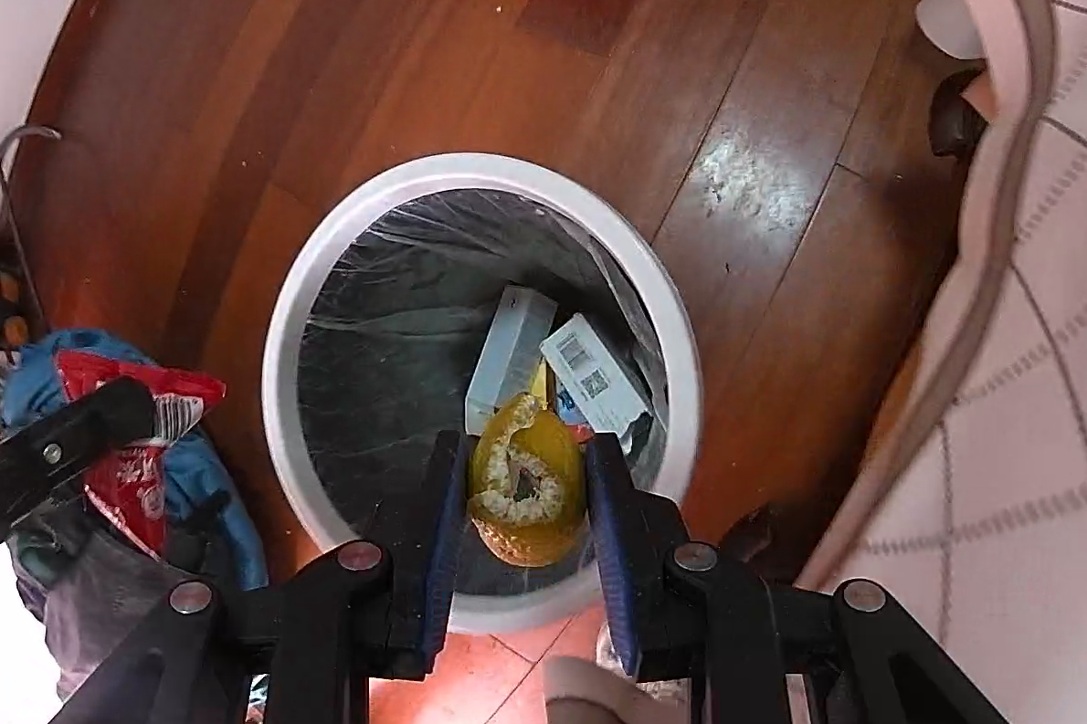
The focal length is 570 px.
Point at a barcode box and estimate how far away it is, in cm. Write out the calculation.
Pixel: (587, 371)
Edges: (556, 332), (630, 426)
Size in pixels = sqrt((630 - 556)^2 + (426 - 332)^2) = 120 px
Real size: about 9.6 cm
Distance = focal length * real size / size in pixels = 570 * 9.6 / 120 = 45.6 cm
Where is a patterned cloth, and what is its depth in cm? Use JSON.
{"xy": [984, 523], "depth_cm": 10.8}
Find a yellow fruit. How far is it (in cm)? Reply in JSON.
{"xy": [527, 482], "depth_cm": 11.0}
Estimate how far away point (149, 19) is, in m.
0.88
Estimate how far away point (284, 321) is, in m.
0.31
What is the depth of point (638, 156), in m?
0.51
